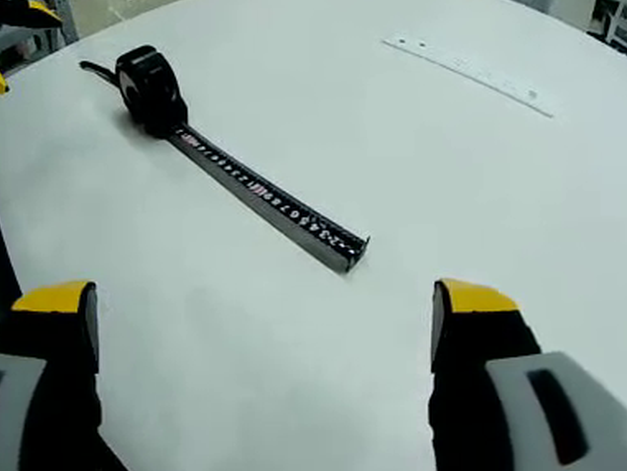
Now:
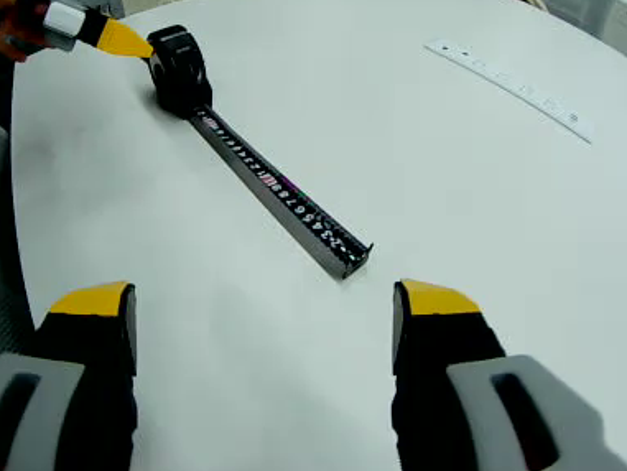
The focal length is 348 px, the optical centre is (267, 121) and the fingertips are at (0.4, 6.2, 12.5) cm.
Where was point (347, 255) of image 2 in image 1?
[347, 250]
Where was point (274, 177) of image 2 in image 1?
[263, 186]
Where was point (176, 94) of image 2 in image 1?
[152, 115]
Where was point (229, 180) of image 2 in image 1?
[217, 192]
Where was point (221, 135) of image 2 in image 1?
[203, 151]
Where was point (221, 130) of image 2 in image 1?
[202, 146]
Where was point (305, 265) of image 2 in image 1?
[303, 263]
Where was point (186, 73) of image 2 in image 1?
[162, 93]
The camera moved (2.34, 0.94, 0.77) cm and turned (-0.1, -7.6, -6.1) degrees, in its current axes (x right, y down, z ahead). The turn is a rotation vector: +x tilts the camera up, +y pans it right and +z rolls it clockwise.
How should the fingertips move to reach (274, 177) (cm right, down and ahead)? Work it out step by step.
Same point in image 1: (263, 186)
Lens distortion: small
With the camera's turn undone = (263, 186) rotated by (0.1, 7.6, 6.1) degrees = (302, 187)
Disparity in x = 302 - 274 = 28 px
Pixels from centre = 302 - 267 = 35 px
Depth = (focal length * move right - pixels from centre * move ahead) / disparity = (348 * 2.34 - 35 * 0.77) / 28 = (814.32 - 26.95) / 28 = 787.37 / 28 = 28.1 cm
Right of the camera = (x - centre x) * depth / focal length = (274 - 267) * 28.1 / 348 = 0.6 cm
Down from the camera = (y - centre y) * depth / focal length = (177 - 121) * 28.1 / 348 = 4.5 cm
Offset = (right, down, depth) - fingertips = (0.6, 4.5, 28.1) - (0.4, 6.2, 12.5) = (0.2, -1.7, 15.6) cm
Between the fingers? no
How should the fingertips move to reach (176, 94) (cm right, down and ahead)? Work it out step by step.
Same point in image 1: (152, 115)
Lens distortion: too large to triangulate
Depth by eye: about 35.5 cm
Right of the camera: about -9.5 cm
Down from the camera: about -2.8 cm
Offset = (right, down, depth) - fingertips = (-9.5, -2.8, 35.5) - (0.4, 6.2, 12.5) = (-9.9, -9.0, 23.0) cm
Between the fingers? no
